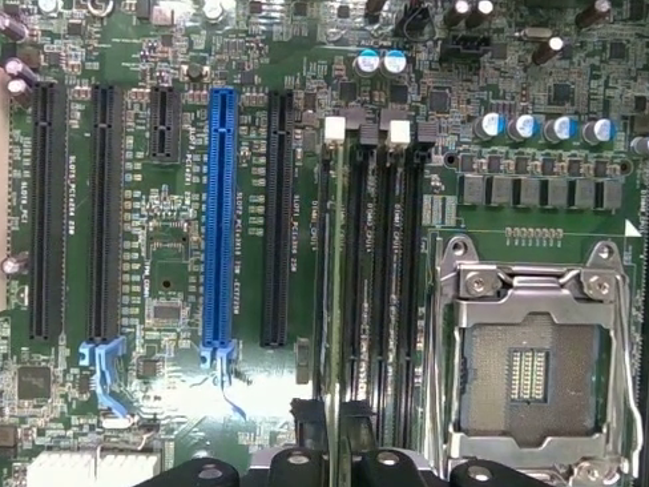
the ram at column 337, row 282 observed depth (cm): 19.6
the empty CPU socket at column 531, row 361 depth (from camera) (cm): 20.3
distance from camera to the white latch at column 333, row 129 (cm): 17.4
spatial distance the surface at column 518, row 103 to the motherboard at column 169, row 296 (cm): 15.0
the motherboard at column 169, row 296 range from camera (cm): 19.4
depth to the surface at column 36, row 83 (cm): 17.6
